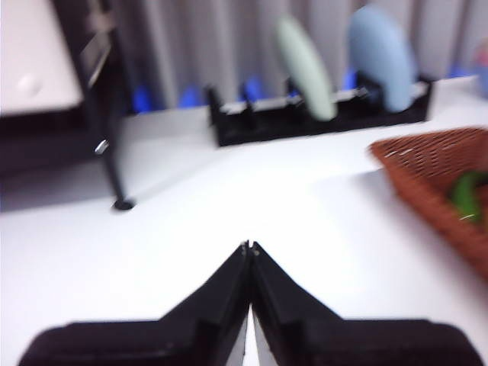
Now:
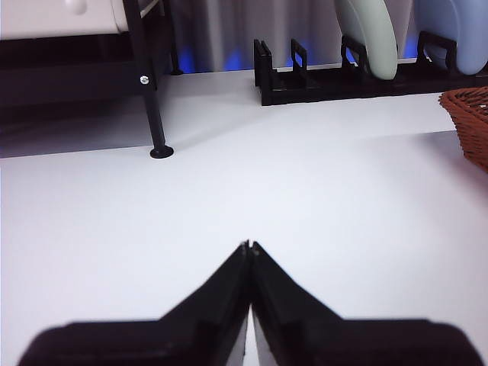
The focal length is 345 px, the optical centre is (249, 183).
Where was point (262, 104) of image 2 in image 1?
[218, 144]
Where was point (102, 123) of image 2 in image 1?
[61, 175]
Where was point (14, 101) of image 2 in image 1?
out of view
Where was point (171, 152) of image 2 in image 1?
[134, 204]
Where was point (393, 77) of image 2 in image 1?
[330, 118]
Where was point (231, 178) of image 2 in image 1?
[191, 229]
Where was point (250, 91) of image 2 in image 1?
[206, 131]
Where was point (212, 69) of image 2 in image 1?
[168, 106]
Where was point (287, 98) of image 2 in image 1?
[240, 140]
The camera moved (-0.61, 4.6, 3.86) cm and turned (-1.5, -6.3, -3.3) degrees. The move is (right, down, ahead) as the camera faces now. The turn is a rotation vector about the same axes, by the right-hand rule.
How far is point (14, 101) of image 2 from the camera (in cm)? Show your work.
In image 1: out of view, so can't triangulate
Estimated depth ~ 34.7 cm
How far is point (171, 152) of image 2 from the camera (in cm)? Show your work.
In image 1: (134, 204)
Lens distortion: small
With the camera's turn undone = (134, 204) rotated by (1.5, 6.3, 3.3) degrees = (174, 189)
Disparity in y = 189 - 152 = 37 px
Pixels from centre = 189 - 183 = 6 px
Depth = (focal length * move down - pixels from centre * move ahead) / disparity = (345 * 4.6 - 6 * 3.86) / 37 = (1587 - 23.16) / 37 = 1563.84 / 37 = 42.3 cm
